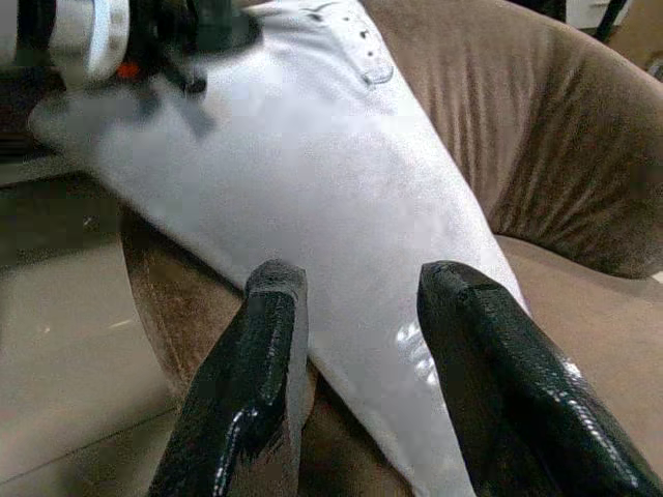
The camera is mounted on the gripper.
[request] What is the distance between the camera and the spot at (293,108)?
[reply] About 32.4cm.
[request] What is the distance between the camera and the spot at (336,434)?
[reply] About 40.2cm.
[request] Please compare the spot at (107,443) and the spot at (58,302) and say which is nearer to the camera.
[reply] The spot at (107,443).
